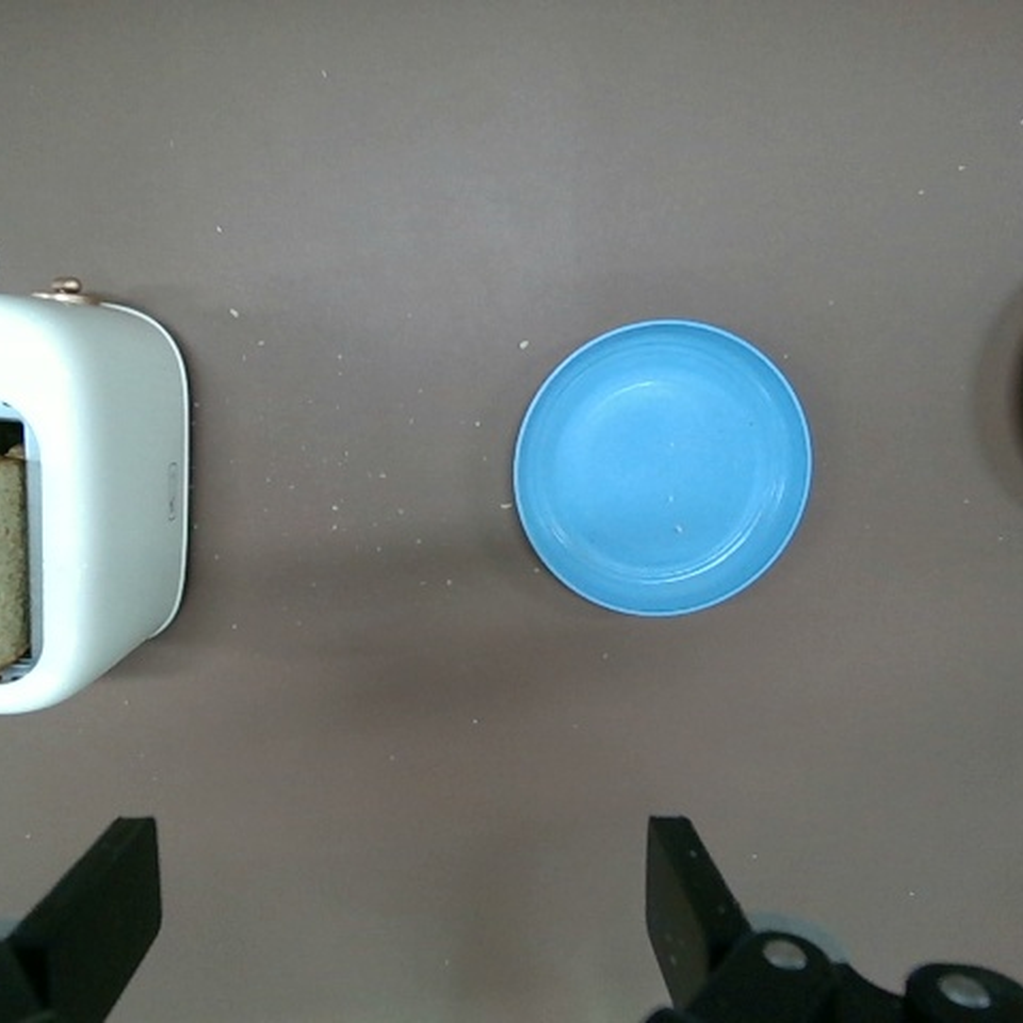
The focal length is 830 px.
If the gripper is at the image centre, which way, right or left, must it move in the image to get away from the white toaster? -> right
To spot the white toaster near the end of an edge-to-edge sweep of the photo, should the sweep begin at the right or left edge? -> right
